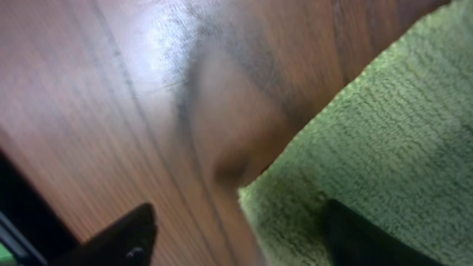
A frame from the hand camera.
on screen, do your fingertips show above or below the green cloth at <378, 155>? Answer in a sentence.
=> In the picture, the fingertips are below the green cloth at <378, 155>.
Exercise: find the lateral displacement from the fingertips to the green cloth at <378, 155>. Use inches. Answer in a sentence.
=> Laterally, the green cloth at <378, 155> lies away from the gripper tips by 2.2 in to the right.
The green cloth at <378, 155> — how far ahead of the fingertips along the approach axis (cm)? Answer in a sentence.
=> The along-axis distance from the fingertips to the green cloth at <378, 155> works out to 0.7 cm.
